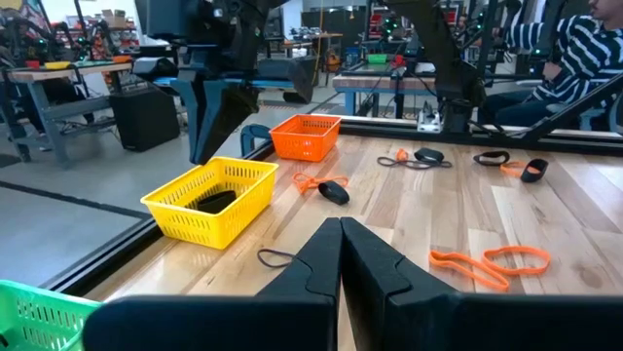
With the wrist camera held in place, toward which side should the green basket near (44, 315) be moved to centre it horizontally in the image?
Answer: Right
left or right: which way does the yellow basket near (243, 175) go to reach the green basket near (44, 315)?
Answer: Left
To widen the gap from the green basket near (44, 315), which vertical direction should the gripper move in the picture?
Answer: Up
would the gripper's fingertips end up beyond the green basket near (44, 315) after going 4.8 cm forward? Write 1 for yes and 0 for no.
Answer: 0
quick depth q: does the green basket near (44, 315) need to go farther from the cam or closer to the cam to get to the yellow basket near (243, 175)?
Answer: Farther
